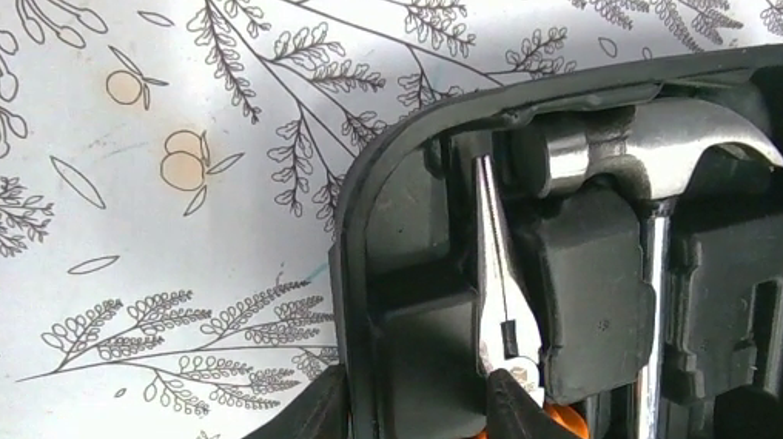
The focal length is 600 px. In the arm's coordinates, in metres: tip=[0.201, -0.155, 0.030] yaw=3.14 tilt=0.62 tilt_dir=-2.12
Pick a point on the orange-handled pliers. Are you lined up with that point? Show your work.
Orange-handled pliers: at (507, 330)
Spot straight below the gripper: (415, 378)
Error right in the image ≈ 0.022 m
Error up in the image ≈ 0.012 m
Image right, in the arm's axes = (cos(yaw), sin(yaw)) = (cos(3.14), sin(3.14)) = (-1.000, 0.002)
Image up, in the arm's axes = (-sin(yaw), cos(yaw)) = (-0.002, -1.000)
Move = error right × image right + error up × image up = 0.022 × (-1.000, 0.002) + 0.012 × (-0.002, -1.000) = (-0.022, -0.012) m
New position = tip + move = (0.201, -0.155) + (-0.022, -0.012) = (0.179, -0.167) m
Distance to move = √((-0.022)² + (-0.012)²) = 0.025 m
Lined up (within 0.02 m)? 0.025 ≥ 0.02, so no
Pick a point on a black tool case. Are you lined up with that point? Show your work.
Black tool case: at (774, 256)
Spot straight below the gripper: (415, 378)
Error right in the image ≈ 0.106 m
Error up in the image ≈ 0.023 m
Image right, in the arm's axes = (cos(yaw), sin(yaw)) = (cos(3.14), sin(3.14)) = (-1.000, 0.002)
Image up, in the arm's axes = (-sin(yaw), cos(yaw)) = (-0.002, -1.000)
Move = error right × image right + error up × image up = 0.106 × (-1.000, 0.002) + 0.023 × (-0.002, -1.000) = (-0.106, -0.023) m
New position = tip + move = (0.201, -0.155) + (-0.106, -0.023) = (0.095, -0.178) m
Distance to move = √((-0.106)² + (-0.023)²) = 0.108 m
Lined up (within 0.02 m)? 0.108 ≥ 0.02, so no
